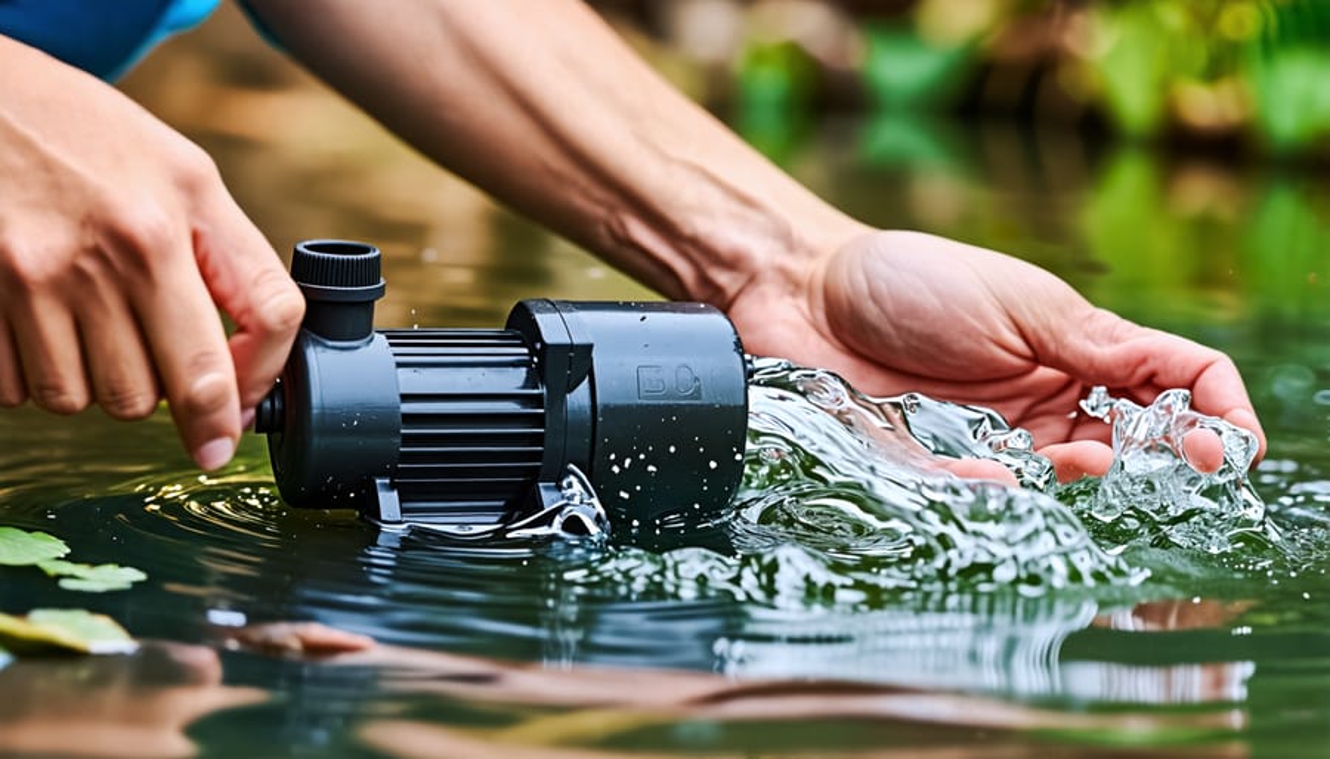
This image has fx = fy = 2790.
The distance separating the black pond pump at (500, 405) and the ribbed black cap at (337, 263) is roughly 3.0 inches.
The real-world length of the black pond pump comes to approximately 6.5 inches.
